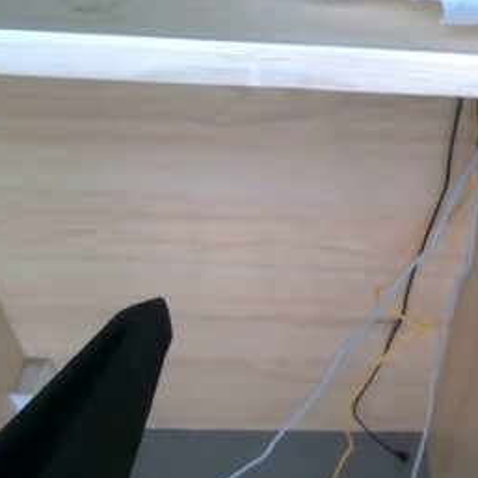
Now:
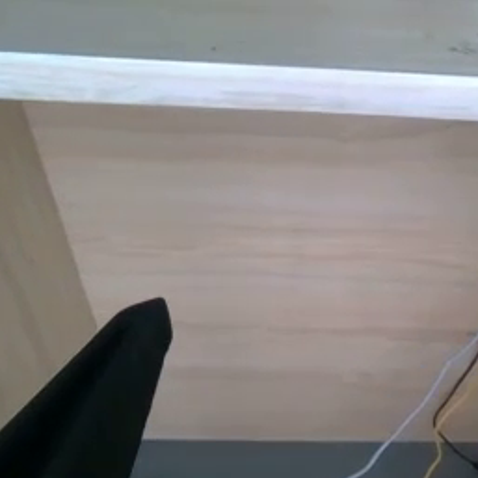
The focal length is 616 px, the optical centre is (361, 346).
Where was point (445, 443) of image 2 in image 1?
[363, 432]
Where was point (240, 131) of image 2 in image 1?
[116, 115]
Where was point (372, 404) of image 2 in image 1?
[291, 392]
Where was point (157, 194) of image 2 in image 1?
[43, 179]
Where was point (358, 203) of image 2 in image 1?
[244, 188]
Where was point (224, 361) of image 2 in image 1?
hidden
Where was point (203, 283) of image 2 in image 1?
[103, 269]
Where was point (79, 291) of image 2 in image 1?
out of view
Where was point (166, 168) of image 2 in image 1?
[48, 152]
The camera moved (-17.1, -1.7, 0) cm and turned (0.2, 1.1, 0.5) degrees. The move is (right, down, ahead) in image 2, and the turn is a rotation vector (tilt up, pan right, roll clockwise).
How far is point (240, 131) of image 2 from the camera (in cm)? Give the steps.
Match in image 1: (116, 115)
Lens distortion: small
Without the rotation = (116, 115) rotated by (-0.2, -1.1, -0.5) degrees = (101, 118)
Disparity in x = 101 − 240 = -139 px
Pixels from centre = 101 − 361 = -260 px
Depth = (focal length × move right − pixels from centre × move ahead) / disparity = (616 × (-17.1) − (-260) × 0) / (-139) = (-10533.6 − 0) / (-139) = -10533.6 / (-139) = 75.8 cm
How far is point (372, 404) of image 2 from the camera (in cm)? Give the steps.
Match in image 1: (291, 392)
Lens distortion: small
Without the rotation = (291, 392) rotated by (-0.2, -1.1, -0.5) degrees = (279, 395)
Disparity in x = 279 − 372 = -93 px
Pixels from centre = 279 − 361 = -82 px
Depth = (focal length × move right − pixels from centre × move ahead) / disparity = (616 × (-17.1) − (-82) × 0) / (-93) = (-10533.6 − 0) / (-93) = -10533.6 / (-93) = 113.3 cm
